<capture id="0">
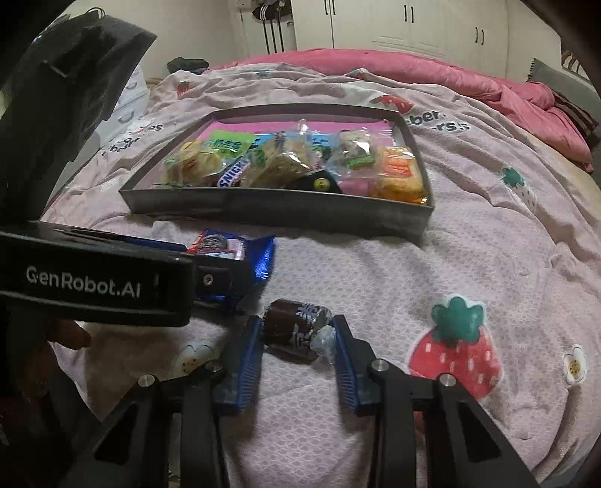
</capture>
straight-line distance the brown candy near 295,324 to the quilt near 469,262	4.7 in.
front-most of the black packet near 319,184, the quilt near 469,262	The quilt.
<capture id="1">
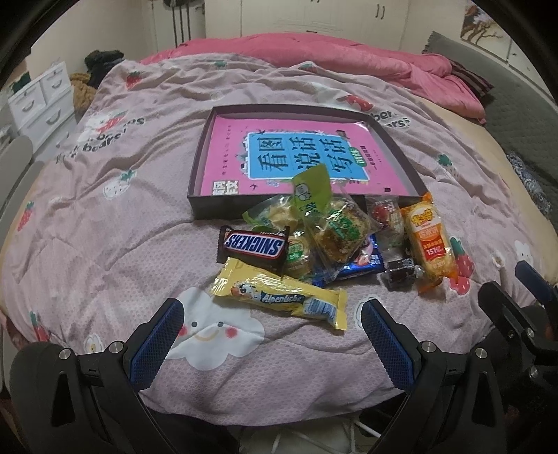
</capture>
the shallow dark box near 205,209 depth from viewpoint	8.5 in.
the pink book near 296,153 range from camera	11.5 in.
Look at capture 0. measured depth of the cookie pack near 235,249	5.5 in.
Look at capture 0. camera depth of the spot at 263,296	5.5 in.
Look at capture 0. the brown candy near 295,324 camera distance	4.1 in.
